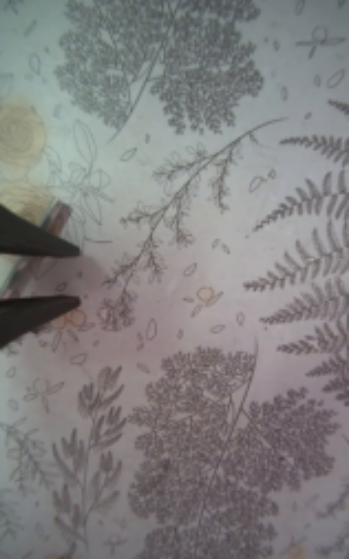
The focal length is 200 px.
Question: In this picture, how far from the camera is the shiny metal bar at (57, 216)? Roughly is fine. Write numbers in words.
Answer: Ninety-seven millimetres

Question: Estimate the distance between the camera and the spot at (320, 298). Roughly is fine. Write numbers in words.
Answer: One hundred one millimetres

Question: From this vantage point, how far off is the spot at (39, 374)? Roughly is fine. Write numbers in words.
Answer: One hundred three millimetres

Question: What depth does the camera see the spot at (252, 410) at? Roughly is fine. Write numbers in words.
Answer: One hundred six millimetres

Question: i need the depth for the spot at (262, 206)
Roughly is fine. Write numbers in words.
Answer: Ninety-seven millimetres

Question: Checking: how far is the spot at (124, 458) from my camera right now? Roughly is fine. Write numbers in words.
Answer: One hundred seven millimetres

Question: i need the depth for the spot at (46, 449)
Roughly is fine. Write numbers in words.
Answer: One hundred seven millimetres

